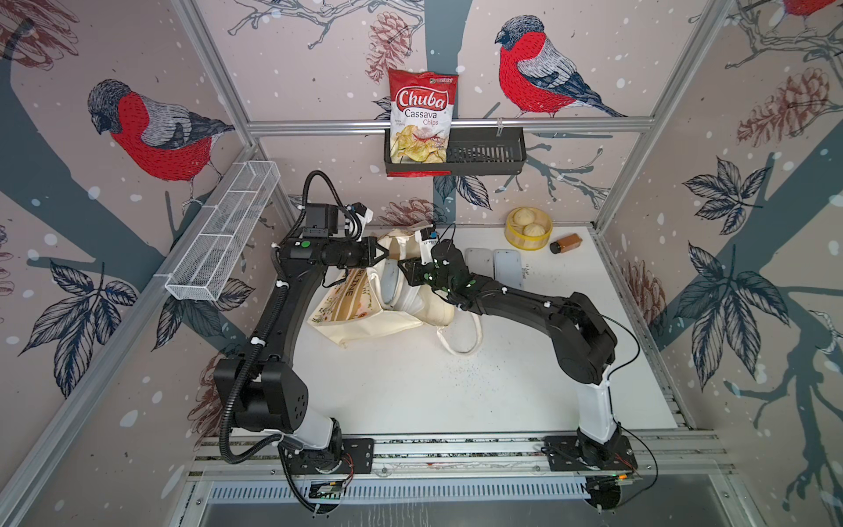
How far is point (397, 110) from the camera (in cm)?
86.0
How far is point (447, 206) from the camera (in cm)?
122.0
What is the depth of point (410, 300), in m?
0.91
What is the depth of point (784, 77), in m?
0.59
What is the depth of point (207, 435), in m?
0.79
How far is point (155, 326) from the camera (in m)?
0.66
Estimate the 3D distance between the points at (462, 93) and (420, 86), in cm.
14.0
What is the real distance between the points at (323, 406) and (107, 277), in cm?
53.8
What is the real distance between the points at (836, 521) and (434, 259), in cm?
83.3
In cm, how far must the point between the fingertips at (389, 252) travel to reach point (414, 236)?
7.7
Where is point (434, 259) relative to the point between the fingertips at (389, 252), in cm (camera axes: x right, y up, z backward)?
11.0, -1.6, 9.3
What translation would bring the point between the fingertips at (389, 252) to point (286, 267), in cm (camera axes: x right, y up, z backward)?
-13.9, -2.7, 26.2
